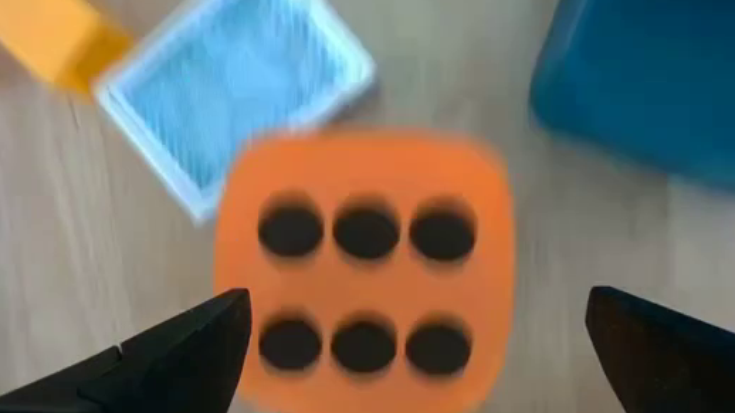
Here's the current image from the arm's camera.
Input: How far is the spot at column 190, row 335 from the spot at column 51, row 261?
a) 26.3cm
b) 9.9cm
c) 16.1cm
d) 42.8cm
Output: c
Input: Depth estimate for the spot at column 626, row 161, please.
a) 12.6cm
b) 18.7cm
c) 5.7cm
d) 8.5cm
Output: b
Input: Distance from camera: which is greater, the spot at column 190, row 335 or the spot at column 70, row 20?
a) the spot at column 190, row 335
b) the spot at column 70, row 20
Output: b
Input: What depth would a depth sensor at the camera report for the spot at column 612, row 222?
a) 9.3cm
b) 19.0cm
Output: b
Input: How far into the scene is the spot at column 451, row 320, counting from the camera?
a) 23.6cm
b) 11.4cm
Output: b
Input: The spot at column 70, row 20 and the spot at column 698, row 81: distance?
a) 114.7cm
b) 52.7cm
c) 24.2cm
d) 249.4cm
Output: c
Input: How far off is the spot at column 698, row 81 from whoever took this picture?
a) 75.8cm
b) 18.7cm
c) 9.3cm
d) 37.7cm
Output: b
